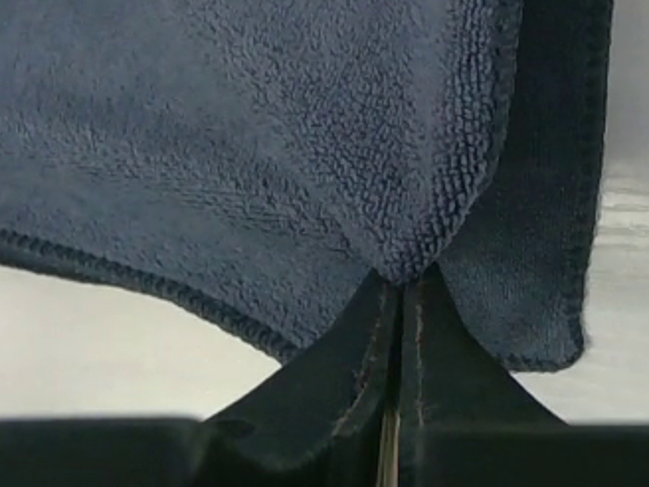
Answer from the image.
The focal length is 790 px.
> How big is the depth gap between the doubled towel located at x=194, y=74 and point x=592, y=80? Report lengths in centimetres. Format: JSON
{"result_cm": 2.8}
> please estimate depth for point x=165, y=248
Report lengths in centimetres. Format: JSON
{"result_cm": 21.2}
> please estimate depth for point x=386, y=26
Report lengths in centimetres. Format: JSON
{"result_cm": 15.9}
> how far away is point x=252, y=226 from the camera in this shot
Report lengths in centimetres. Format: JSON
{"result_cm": 19.6}
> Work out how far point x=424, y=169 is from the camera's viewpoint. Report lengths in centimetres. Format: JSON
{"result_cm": 14.9}
